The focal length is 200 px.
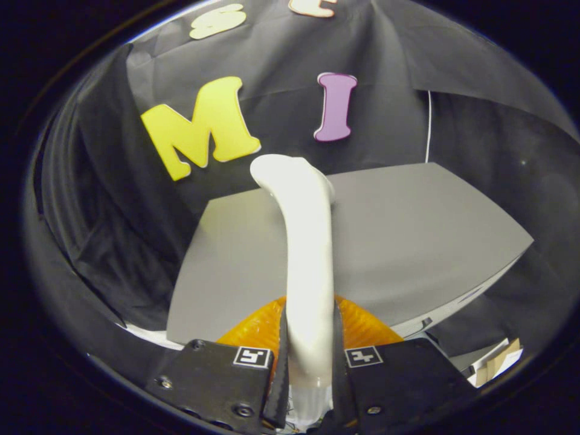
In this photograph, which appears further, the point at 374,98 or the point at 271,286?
the point at 374,98

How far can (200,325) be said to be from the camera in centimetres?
16.8

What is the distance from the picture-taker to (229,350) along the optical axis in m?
0.064

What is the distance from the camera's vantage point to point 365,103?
55.5 cm

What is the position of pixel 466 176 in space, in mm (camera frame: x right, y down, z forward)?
(629, -184, 491)

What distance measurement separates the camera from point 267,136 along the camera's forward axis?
58.5cm

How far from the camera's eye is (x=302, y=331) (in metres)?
0.097

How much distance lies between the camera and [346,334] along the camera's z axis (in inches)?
3.32

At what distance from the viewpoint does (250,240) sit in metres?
0.270

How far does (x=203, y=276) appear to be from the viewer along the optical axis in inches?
8.96

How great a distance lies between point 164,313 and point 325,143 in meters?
0.722

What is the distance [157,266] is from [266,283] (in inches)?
6.31

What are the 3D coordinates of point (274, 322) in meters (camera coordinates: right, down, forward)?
(-0.011, 0.070, 0.101)

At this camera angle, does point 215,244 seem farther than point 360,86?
No

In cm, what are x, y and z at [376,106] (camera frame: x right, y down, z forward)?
(29.4, -46.7, 55.3)

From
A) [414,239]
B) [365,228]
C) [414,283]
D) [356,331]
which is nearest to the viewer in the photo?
[356,331]

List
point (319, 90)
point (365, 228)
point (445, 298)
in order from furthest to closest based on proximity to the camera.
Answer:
point (319, 90) → point (365, 228) → point (445, 298)

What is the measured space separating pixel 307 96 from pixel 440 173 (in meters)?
0.464

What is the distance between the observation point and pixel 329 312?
0.355 ft

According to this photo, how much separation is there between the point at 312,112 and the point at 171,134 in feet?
1.509

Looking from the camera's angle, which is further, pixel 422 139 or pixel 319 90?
pixel 422 139

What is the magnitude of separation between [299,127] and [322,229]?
0.558 meters

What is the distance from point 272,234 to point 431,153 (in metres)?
0.764
